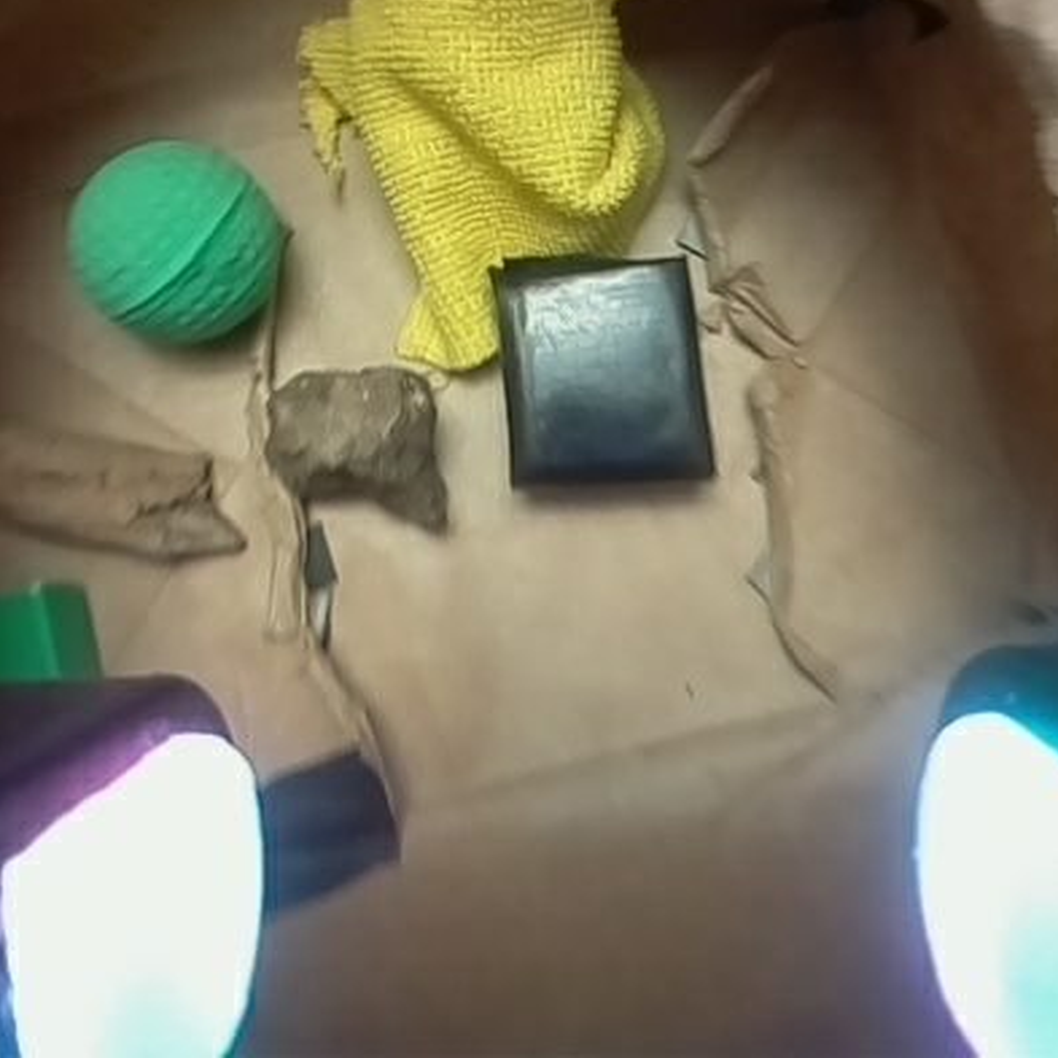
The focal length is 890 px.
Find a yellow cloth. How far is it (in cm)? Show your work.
Position in the image: (494, 65)
Edges: (349, 9), (655, 184)
Size in the image = sqrt((655 - 349)**2 + (184 - 9)**2) = 353 px
Physical size ~ 7.2 cm
Distance = focal length * physical size / size in the image = 890 * 7.2 / 353 = 18.2 cm
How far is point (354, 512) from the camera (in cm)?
19.4
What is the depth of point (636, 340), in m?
0.179
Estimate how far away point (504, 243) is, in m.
0.186
